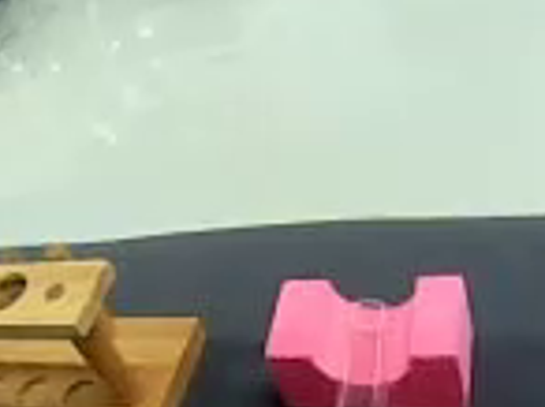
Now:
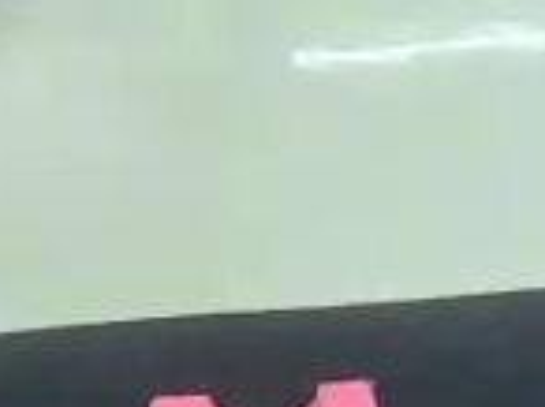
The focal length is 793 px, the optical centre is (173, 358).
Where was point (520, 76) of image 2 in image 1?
out of view
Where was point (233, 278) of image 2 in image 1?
[476, 203]
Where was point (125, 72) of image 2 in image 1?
out of view
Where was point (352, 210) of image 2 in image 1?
out of view
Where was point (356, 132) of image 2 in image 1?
out of view
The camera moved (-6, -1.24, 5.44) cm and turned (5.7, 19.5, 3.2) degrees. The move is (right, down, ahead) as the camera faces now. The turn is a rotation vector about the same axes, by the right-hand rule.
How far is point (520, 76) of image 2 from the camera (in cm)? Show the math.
In image 1: out of view, so can't triangulate
Estimated depth ≈ 203.9 cm
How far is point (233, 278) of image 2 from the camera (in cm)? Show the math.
In image 1: (476, 203)
Lens distortion: too large to triangulate
Estimated depth ≈ 161.0 cm
